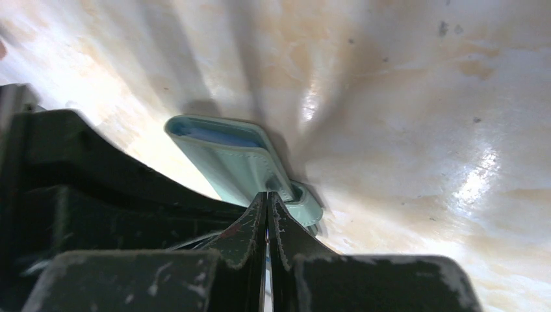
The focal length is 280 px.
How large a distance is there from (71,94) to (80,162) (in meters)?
0.26

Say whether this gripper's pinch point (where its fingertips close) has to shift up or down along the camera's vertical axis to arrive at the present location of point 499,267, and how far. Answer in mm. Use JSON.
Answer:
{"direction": "down", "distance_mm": 25}

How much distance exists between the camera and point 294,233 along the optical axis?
0.297ft

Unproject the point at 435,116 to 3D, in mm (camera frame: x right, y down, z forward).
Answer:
(45, -12, 79)

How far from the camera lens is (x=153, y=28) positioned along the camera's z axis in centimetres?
12.2

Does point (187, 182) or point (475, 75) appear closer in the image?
point (475, 75)

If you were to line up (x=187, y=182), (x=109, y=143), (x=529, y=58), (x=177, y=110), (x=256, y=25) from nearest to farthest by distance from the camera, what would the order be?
(x=529, y=58), (x=256, y=25), (x=109, y=143), (x=177, y=110), (x=187, y=182)

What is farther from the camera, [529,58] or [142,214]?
[142,214]

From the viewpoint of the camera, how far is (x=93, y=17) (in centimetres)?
14.3

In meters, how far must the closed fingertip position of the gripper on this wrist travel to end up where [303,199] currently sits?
0.02

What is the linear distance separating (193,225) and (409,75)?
0.359 ft

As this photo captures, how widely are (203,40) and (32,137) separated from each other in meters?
0.07

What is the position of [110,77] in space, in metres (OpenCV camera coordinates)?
(-0.116, -0.056, 0.194)

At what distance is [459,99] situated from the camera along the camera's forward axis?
0.235ft

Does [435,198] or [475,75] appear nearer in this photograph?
[475,75]

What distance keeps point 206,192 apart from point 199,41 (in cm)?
19.8

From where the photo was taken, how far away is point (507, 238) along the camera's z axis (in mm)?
100

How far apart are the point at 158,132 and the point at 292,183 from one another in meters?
0.13

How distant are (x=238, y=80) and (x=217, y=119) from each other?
1.37 inches

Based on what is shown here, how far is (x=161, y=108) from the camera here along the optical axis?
185mm

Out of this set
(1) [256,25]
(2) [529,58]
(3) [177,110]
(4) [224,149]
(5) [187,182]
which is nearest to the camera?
(2) [529,58]

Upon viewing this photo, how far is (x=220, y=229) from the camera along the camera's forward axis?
0.14m

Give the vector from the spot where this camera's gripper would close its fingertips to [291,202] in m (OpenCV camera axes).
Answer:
(0.013, 0.004, 0.008)

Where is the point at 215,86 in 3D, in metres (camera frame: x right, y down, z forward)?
(-0.028, -0.033, 0.129)

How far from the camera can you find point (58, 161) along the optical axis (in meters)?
0.08

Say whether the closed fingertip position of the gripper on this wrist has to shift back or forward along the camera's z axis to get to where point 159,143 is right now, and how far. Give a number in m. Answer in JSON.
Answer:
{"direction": "forward", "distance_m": 0.103}

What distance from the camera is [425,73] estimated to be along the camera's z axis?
7.1cm
